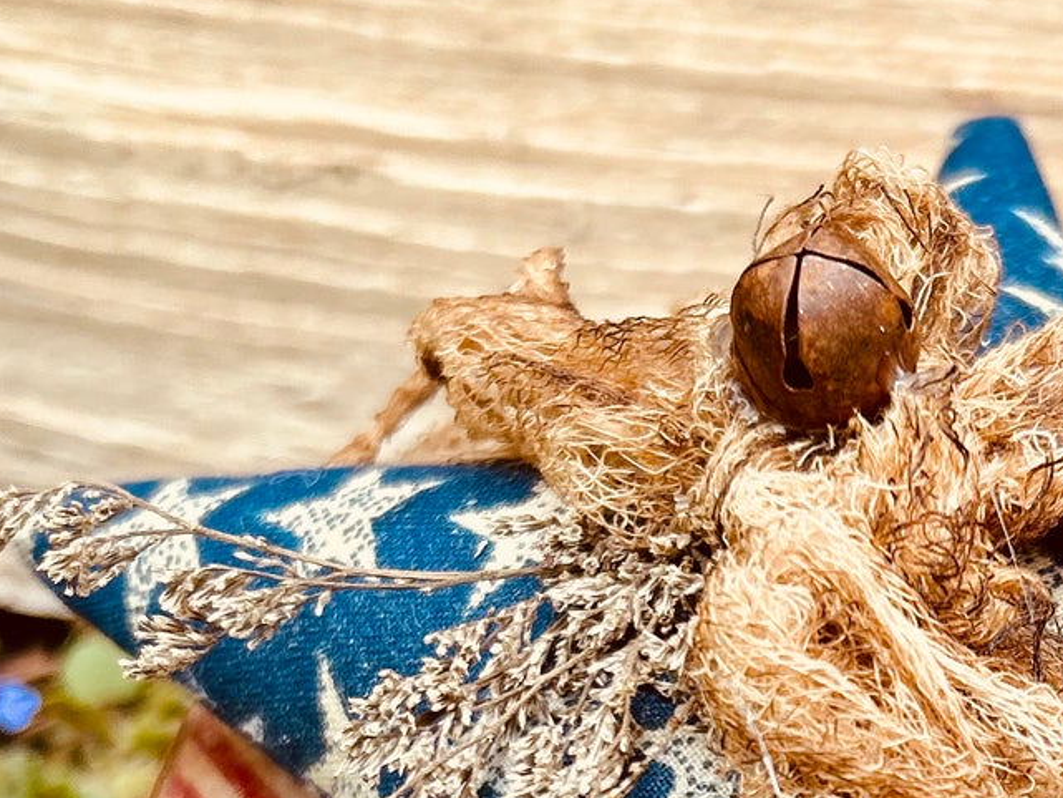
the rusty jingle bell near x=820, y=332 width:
0.02 metres
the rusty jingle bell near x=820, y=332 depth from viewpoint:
0.39 metres
